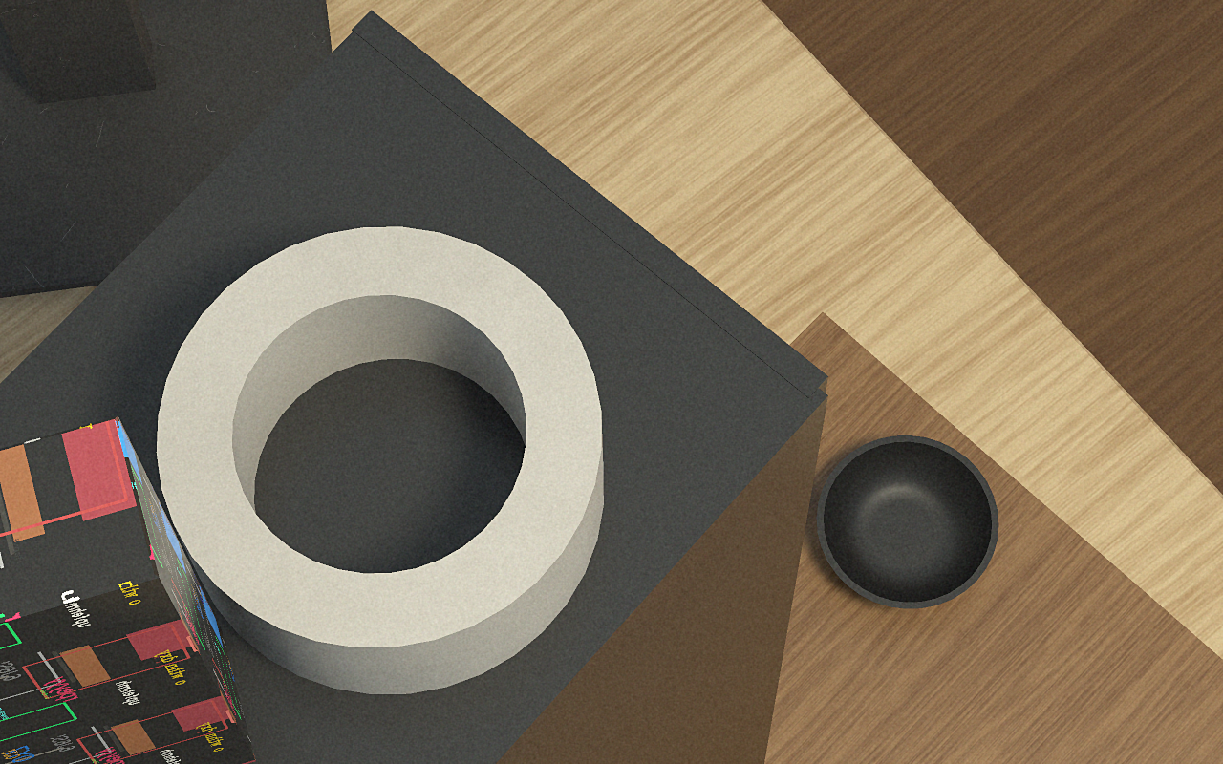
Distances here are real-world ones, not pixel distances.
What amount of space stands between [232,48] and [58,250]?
126 millimetres

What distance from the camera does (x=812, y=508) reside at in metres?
1.348

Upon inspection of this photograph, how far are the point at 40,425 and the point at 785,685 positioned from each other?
55.0cm

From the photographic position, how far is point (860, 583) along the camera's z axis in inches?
51.87

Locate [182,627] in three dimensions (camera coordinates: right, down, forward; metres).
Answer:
(-0.096, 0.055, 0.678)

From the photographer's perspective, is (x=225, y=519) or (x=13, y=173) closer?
(x=225, y=519)

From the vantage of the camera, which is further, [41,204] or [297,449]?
[41,204]

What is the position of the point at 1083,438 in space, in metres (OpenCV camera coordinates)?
(0.211, 0.025, 1.358)

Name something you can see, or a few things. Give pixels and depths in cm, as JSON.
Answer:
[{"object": "bowl", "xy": [908, 521], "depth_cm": 134.1}]

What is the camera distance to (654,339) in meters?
0.843

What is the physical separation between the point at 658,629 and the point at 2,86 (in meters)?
0.655

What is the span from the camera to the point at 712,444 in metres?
0.833

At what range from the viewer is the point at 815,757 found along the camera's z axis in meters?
1.310

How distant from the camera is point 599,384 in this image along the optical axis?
2.753ft

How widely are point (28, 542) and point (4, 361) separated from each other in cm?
74.9

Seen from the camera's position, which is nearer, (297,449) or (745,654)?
(297,449)

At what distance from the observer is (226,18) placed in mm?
1422

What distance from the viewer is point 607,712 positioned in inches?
34.91
